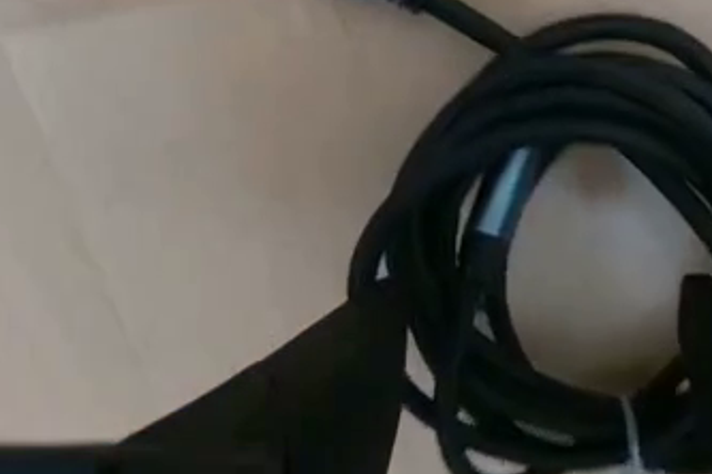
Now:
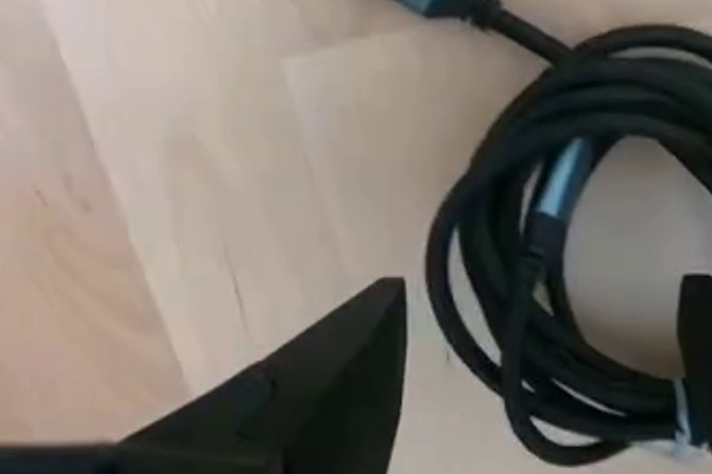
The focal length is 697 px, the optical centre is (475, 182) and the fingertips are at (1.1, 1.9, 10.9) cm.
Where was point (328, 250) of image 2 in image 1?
[89, 268]
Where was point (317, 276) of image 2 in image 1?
[78, 294]
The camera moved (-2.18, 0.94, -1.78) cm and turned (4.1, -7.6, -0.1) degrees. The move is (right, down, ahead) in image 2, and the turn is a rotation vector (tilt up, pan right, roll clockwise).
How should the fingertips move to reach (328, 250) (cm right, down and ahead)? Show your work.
Match in image 1: (89, 268)
Lens distortion: small
Corrected for the turn = (89, 268) rotated by (-4.1, 7.6, 0.1) degrees = (199, 312)
Parallax in x = 199 − 328 = -129 px
Pixels from centre = 199 − 475 = -276 px
Depth = (focal length × move right − pixels from centre × move ahead) ÷ parallax = (697 × (-2.18) − (-276) × (-1.78)) ÷ (-129) = (-1519.46 − 491.28) ÷ (-129) = -2010.74 ÷ (-129) = 15.6 cm
Right of the camera = (x − centre x) × depth ÷ focal length = (328 − 475) × 15.6 ÷ 697 = -3.3 cm
Down from the camera = (y − centre y) × depth ÷ focal length = (250 − 182) × 15.6 ÷ 697 = 1.5 cm
From the fingertips = (right, down, depth) − fingertips = (-3.3, 1.5, 15.6) − (1.1, 1.9, 10.9) = (-4.4, -0.4, 4.7) cm
If I closed now, would that point be between the fingertips? no
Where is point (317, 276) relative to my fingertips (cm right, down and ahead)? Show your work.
Match in image 1: (78, 294)
Lens distortion: small
Corrected for the turn = (78, 294) rotated by (-4.1, 7.6, 0.1) degrees = (188, 337)
Parallax in x = 188 − 317 = -129 px
Pixels from centre = 188 − 475 = -287 px
Depth = (focal length × move right − pixels from centre × move ahead) ÷ parallax = (697 × (-2.18) − (-287) × (-1.78)) ÷ (-129) = (-1519.46 − 510.86) ÷ (-129) = -2030.32 ÷ (-129) = 15.7 cm
Right of the camera = (x − centre x) × depth ÷ focal length = (317 − 475) × 15.7 ÷ 697 = -3.6 cm
Down from the camera = (y − centre y) × depth ÷ focal length = (276 − 182) × 15.7 ÷ 697 = 2.1 cm
From the fingertips = (right, down, depth) − fingertips = (-3.6, 2.1, 15.7) − (1.1, 1.9, 10.9) = (-4.7, 0.2, 4.8) cm
If I closed now, would that point be between the fingertips? no
